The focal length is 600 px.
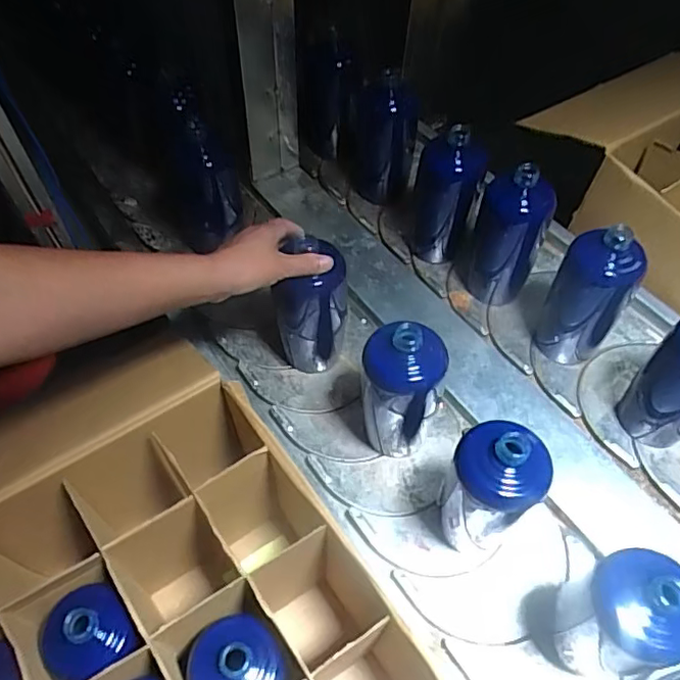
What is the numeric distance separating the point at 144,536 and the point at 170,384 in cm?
21.4

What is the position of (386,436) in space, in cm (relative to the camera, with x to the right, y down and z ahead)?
(5.2, 10.9, 67.6)

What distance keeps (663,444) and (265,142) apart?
0.65 metres

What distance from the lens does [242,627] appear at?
500 millimetres

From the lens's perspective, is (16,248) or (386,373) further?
(386,373)

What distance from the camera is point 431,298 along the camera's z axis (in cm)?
80.0

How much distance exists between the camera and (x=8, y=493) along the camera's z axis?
1.764 ft

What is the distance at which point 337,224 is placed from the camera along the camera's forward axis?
86.0 cm

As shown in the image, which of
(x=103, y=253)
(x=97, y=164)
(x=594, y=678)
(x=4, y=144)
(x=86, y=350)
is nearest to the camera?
(x=103, y=253)

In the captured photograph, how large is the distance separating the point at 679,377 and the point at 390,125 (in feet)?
1.68

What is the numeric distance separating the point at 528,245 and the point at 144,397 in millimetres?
484

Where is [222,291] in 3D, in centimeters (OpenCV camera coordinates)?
(-10.8, -4.4, 54.6)

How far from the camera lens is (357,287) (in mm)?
789

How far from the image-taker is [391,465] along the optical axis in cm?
67.3

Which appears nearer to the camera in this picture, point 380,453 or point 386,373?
point 386,373

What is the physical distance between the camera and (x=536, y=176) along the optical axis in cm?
66.6

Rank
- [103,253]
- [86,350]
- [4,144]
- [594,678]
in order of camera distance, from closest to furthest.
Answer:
[103,253]
[594,678]
[4,144]
[86,350]

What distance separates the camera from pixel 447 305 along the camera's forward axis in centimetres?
79.5

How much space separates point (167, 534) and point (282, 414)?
19.5 centimetres

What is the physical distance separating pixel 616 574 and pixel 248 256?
404 mm

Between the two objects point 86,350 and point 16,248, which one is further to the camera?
point 86,350

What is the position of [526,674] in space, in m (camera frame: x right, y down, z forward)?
(0.174, 0.312, 0.557)

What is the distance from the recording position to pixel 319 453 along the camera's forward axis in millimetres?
668
